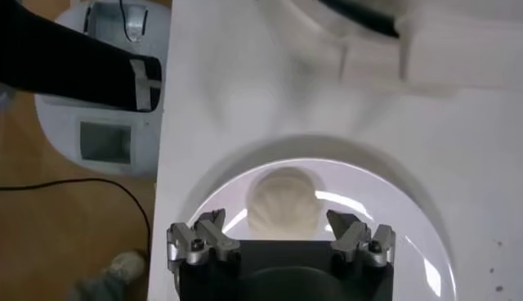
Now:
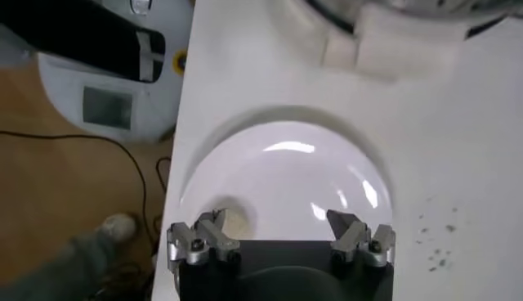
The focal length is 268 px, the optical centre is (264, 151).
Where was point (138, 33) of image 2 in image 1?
[132, 61]
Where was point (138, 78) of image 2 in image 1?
[135, 109]
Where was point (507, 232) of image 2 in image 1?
out of view
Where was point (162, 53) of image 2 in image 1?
[159, 80]
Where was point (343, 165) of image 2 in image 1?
[376, 207]
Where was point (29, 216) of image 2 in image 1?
[36, 259]
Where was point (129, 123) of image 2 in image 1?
[129, 156]
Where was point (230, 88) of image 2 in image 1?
[223, 119]
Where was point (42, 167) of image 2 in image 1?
[47, 206]
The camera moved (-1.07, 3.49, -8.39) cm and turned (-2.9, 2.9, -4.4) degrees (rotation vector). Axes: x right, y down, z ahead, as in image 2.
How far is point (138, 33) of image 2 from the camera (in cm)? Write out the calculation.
In image 1: (132, 61)
Lens distortion: small
Corrected for the turn = (132, 61) rotated by (2.9, -2.9, 4.4) degrees = (120, 32)
Shift in x = 120 − 138 = -18 px
Pixels from centre = 120 − 264 = -144 px
Depth = (focal length × move right − pixels from centre × move ahead) / shift = (268 × (-1.07) − (-144) × (-8.39)) / (-18) = (-286.76 − 1208.16) / (-18) = -1494.92 / (-18) = 83.1 cm
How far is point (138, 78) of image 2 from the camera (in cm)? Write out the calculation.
In image 1: (135, 109)
Lens distortion: small
Corrected for the turn = (135, 109) rotated by (2.9, -2.9, 4.4) degrees = (121, 83)
Shift in x = 121 − 138 = -17 px
Pixels from centre = 121 − 264 = -143 px
Depth = (focal length × move right − pixels from centre × move ahead) / shift = (268 × (-1.07) − (-143) × (-8.39)) / (-17) = (-286.76 − 1199.77) / (-17) = -1486.53 / (-17) = 87.4 cm
